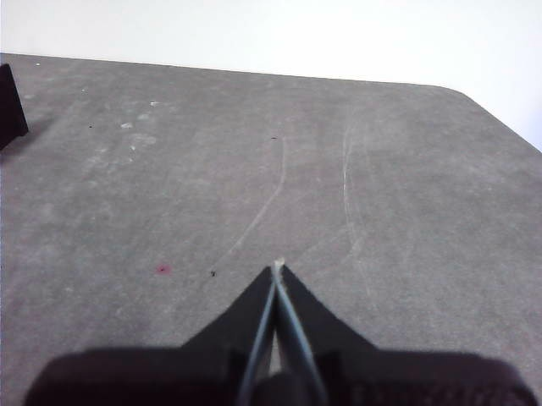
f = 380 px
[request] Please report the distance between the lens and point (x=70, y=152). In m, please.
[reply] 0.408
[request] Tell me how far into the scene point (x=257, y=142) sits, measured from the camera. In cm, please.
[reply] 47.2
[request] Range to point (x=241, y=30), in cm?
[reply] 67.8
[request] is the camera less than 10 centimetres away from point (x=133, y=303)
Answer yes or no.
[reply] no
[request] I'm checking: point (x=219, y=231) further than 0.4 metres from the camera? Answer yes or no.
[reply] no
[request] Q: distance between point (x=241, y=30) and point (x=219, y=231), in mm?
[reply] 483
